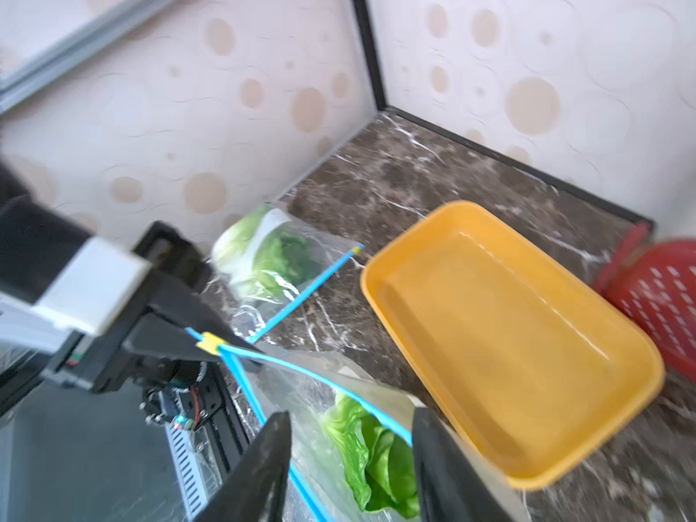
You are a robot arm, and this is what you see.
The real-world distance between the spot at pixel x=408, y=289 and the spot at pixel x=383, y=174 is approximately 0.304 meters.
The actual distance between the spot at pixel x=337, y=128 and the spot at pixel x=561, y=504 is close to 0.867 meters.
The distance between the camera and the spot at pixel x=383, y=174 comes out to 0.716 meters.
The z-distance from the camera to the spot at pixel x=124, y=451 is 0.554 meters.
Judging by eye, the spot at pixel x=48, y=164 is 0.532 meters from the camera.
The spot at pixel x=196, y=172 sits 0.692 meters from the camera.
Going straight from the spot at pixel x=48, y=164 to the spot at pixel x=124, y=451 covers 0.514 meters.
